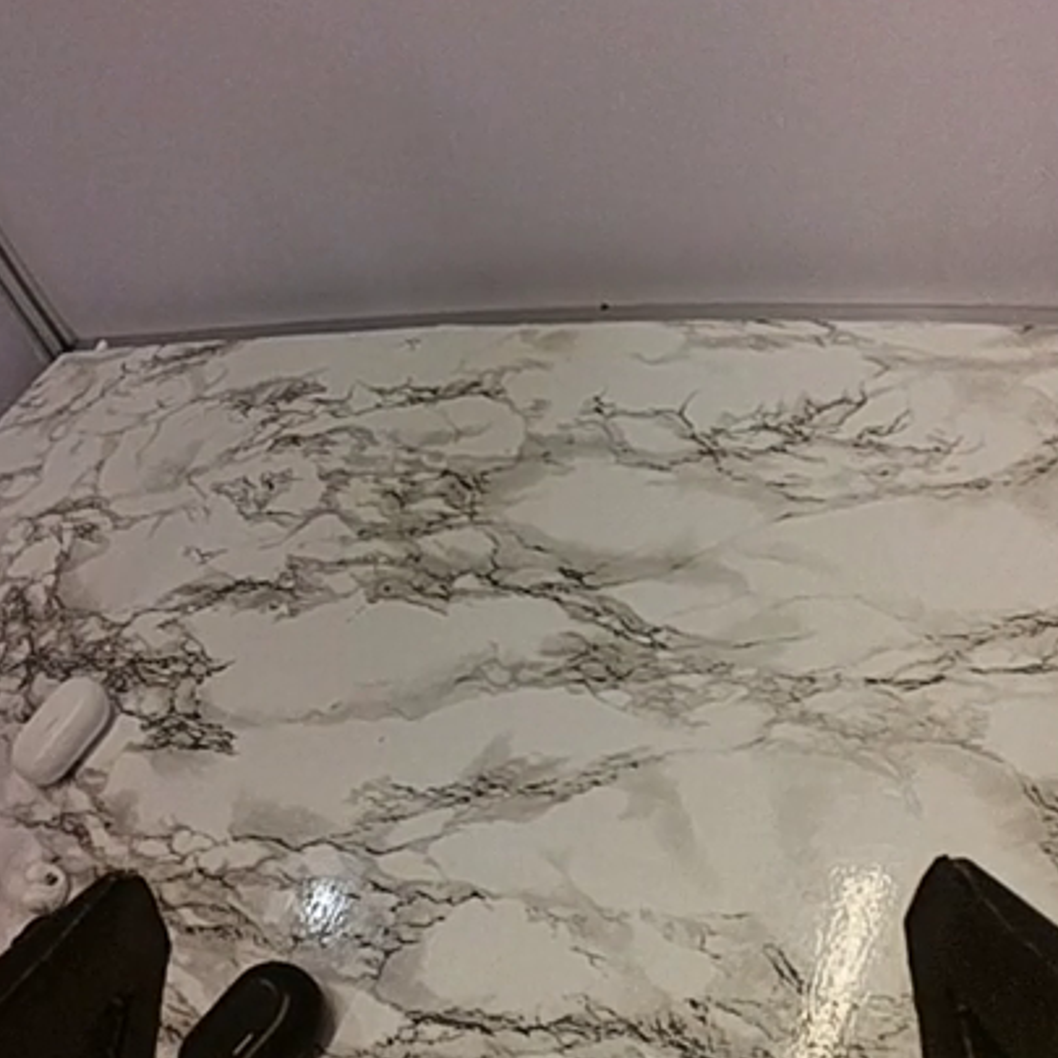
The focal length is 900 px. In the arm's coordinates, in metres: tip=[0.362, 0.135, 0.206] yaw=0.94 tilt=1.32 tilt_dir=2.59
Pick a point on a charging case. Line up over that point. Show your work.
Charging case: pixel (259, 1030)
Going straight down, the gripper lands: below the image
Error right in the image ≈ -0.156 m
Error up in the image ≈ 0.036 m
Image right, in the arm's axes = (cos(yaw), sin(yaw)) = (cos(0.94), sin(0.94)) = (0.590, 0.808)
Image up, in the arm's axes = (-sin(yaw), cos(yaw)) = (-0.808, 0.590)
Move = error right × image right + error up × image up = -0.156 × (0.590, 0.808) + 0.036 × (-0.808, 0.590) = (-0.121, -0.105) m
Target = tip + move = (0.362, 0.135) + (-0.121, -0.105) = (0.241, 0.030) m
Length of the move = √((-0.121)² + (-0.105)²) = 0.160 m
Lined up before the move (within 0.02 m)? 0.160 ≥ 0.02, so no
